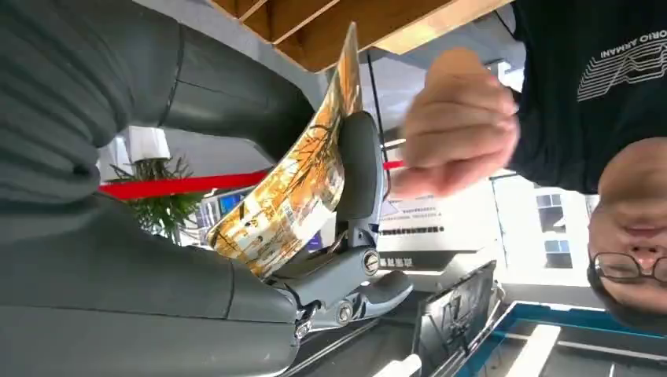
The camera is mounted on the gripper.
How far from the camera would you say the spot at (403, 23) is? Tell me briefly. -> In this image, the depth of the spot at (403, 23) is roughly 19.7cm.
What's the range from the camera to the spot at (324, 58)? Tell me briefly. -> The spot at (324, 58) has a depth from the camera of 23.5cm.
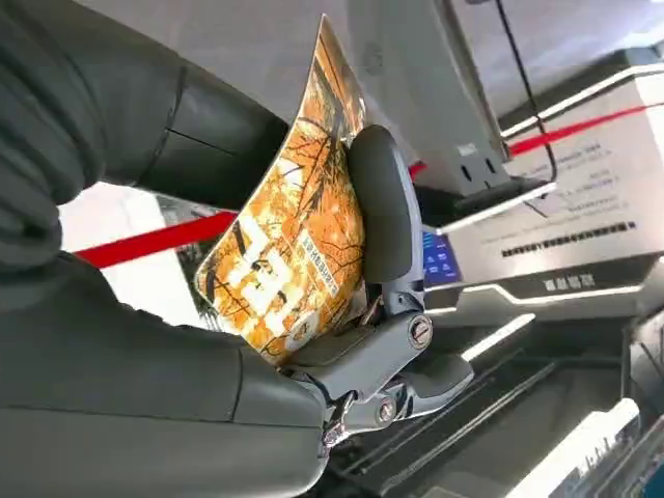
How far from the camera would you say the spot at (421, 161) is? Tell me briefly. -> In this image, the depth of the spot at (421, 161) is roughly 128.9cm.
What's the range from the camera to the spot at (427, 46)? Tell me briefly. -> The spot at (427, 46) has a depth from the camera of 123.3cm.
